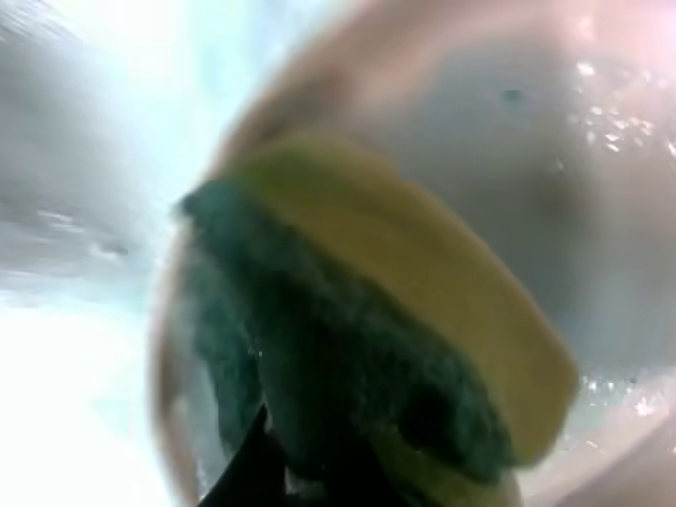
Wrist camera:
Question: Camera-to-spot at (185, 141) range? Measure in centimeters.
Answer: 11.1

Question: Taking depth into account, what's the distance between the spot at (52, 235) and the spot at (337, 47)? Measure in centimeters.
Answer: 8.6

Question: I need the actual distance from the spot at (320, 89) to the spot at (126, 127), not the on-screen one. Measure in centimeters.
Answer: 4.9

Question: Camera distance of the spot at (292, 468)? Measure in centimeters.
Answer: 6.9

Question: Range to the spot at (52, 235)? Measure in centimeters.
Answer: 11.1

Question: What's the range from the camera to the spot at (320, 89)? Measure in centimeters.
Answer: 11.7

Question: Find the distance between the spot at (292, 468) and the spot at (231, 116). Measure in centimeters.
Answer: 8.1

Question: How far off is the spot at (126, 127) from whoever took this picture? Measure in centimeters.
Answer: 10.6

